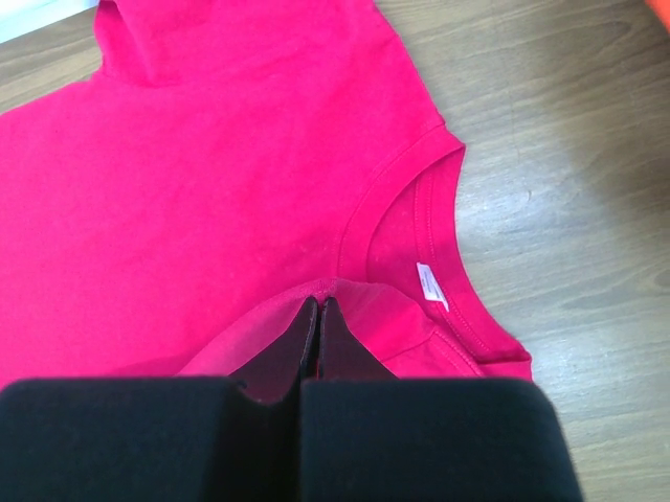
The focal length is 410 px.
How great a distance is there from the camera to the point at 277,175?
295 millimetres

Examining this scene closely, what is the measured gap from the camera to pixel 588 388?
10.67 inches

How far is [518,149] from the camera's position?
10.63 inches

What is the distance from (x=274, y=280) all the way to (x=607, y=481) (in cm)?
26.5

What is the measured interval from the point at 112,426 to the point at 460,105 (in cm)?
28.6

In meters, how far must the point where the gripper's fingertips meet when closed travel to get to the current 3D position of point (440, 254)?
0.152

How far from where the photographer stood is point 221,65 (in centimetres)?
29.9

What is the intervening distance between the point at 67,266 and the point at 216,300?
0.134 metres

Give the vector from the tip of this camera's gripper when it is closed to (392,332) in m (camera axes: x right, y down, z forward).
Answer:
(0.041, 0.032, 0.118)

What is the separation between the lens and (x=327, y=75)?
0.283m

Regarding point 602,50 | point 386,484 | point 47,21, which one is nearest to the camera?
point 386,484

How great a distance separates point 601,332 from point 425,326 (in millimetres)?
115

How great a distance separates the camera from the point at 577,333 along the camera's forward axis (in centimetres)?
27.0

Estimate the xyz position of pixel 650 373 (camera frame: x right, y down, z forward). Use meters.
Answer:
(0.204, 0.079, 0.264)

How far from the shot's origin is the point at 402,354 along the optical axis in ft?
0.922

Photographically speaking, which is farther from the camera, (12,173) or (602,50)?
(12,173)

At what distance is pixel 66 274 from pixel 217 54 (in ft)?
0.703

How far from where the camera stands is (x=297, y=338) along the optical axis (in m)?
0.105

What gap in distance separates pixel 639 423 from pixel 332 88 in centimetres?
30.3

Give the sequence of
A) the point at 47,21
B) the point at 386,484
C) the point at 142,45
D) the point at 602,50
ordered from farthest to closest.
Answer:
the point at 47,21 → the point at 142,45 → the point at 602,50 → the point at 386,484

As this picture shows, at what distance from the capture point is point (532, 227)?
0.271 meters

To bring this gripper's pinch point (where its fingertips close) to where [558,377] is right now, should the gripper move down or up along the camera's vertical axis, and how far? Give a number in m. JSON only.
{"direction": "down", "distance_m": 0.064}

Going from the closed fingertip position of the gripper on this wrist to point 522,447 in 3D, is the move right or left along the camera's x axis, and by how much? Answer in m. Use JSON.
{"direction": "right", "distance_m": 0.020}

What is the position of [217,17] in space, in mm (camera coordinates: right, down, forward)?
(-88, -172, 296)

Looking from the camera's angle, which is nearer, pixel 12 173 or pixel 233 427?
pixel 233 427

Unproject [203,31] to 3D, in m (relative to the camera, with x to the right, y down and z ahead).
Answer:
(-0.098, -0.162, 0.298)
